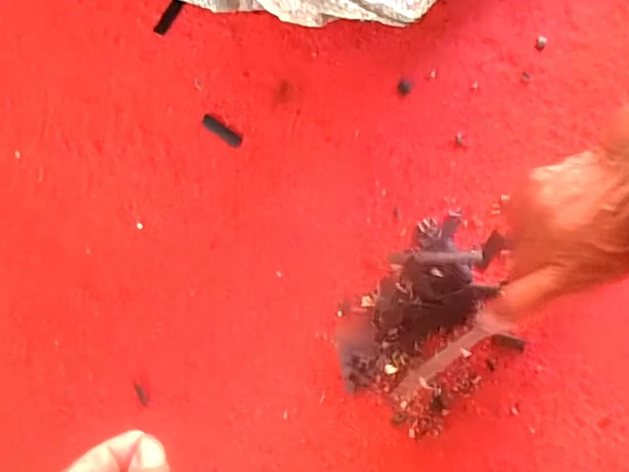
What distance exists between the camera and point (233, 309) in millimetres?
376

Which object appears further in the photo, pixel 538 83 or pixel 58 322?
pixel 538 83

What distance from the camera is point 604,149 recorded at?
32.0cm

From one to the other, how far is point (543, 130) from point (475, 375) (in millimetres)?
178

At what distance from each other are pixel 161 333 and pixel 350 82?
0.703 ft

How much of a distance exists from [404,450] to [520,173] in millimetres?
199

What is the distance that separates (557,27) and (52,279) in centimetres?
39.3

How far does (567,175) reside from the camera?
32.0 cm

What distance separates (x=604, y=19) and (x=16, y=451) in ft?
1.625

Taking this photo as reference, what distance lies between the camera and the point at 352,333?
1.222 ft

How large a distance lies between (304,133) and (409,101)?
0.253ft

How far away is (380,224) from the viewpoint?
387 millimetres

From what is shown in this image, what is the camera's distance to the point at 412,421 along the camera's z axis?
36.3 centimetres

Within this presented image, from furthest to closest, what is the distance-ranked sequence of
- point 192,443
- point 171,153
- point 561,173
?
point 171,153
point 192,443
point 561,173

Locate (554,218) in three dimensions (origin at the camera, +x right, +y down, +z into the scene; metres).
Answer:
(0.127, -0.009, 0.308)

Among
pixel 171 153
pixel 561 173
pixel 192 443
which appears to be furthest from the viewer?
pixel 171 153

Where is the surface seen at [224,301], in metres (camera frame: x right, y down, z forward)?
(-0.059, 0.042, 0.377)

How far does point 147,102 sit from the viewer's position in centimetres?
40.7

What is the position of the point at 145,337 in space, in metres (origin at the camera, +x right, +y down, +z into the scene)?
(-0.108, 0.065, 0.373)

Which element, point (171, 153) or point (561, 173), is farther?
point (171, 153)

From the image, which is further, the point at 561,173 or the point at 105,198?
the point at 105,198

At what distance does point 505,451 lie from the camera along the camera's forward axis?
14.31 inches

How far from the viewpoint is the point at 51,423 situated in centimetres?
36.1
